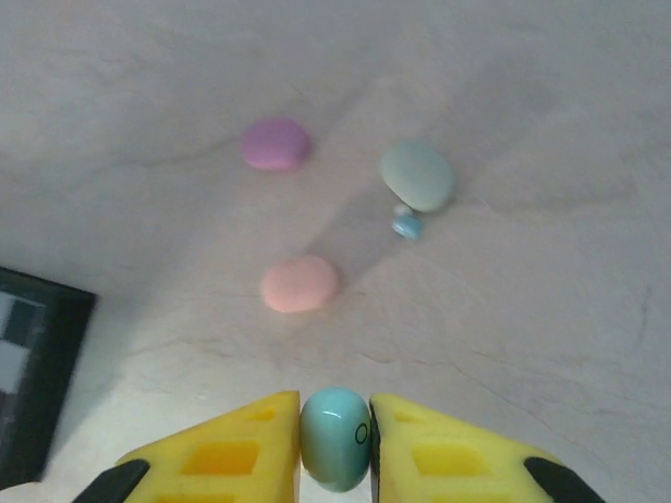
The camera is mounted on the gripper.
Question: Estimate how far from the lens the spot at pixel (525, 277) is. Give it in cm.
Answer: Roughly 30.1 centimeters from the viewpoint.

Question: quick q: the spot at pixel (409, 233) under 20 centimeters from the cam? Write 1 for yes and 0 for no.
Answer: 0

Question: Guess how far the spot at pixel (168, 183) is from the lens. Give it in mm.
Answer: About 417 millimeters from the camera.

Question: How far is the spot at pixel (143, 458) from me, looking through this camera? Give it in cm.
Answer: The camera is 6.3 centimeters from the spot at pixel (143, 458).

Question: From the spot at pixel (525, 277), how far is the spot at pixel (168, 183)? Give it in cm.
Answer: Roughly 33.1 centimeters.

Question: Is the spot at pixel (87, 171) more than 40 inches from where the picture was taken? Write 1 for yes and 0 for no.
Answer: 0

